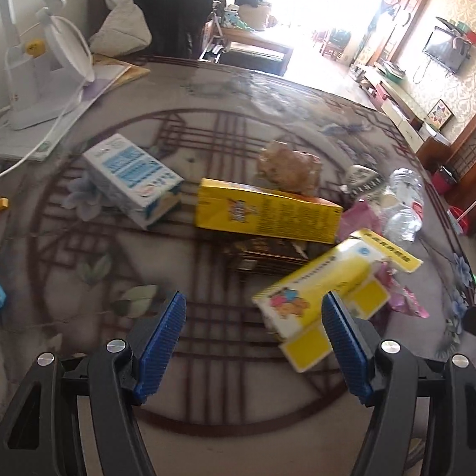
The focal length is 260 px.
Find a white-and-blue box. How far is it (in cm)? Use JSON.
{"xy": [134, 180], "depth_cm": 22.0}
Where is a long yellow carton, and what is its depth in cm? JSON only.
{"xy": [269, 217], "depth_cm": 22.2}
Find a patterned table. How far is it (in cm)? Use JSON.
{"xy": [212, 444], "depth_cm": 14.7}
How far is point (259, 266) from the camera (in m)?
0.22
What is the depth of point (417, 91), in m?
2.44
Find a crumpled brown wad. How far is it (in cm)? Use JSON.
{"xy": [290, 165], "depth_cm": 26.4}
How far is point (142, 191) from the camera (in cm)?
21.5
